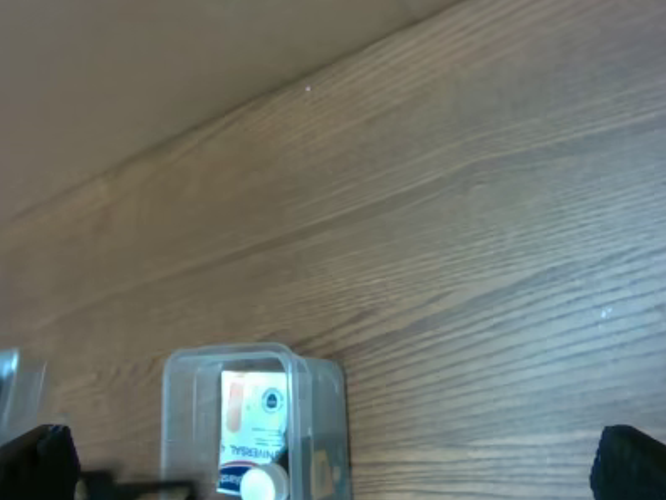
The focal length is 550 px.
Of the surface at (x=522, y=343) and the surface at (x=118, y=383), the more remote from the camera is the surface at (x=118, y=383).
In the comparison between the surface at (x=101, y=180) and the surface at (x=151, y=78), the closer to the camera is the surface at (x=151, y=78).
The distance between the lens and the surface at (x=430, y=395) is 446mm.
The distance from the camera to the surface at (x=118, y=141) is 650mm.
